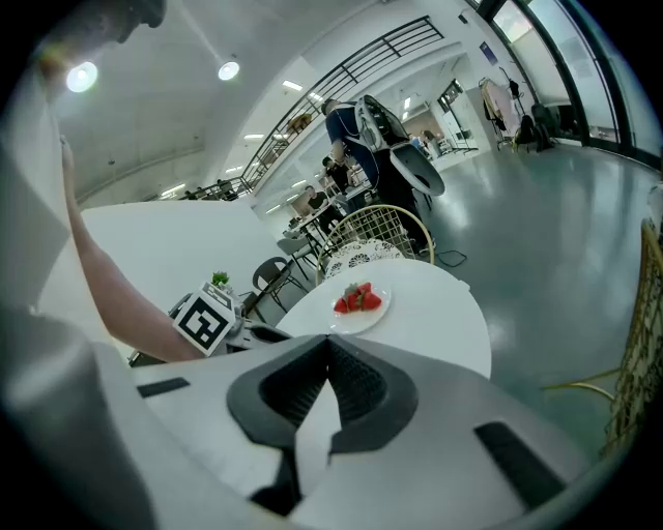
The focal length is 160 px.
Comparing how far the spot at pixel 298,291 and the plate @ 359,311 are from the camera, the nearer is the plate @ 359,311.
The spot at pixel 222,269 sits 2.6 m from the camera.
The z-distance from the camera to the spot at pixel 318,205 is 3.0 m.
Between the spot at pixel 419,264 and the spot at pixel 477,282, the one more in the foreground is the spot at pixel 419,264.
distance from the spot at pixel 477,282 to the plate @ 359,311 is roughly 1.0 m
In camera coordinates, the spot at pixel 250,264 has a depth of 3.1 m.
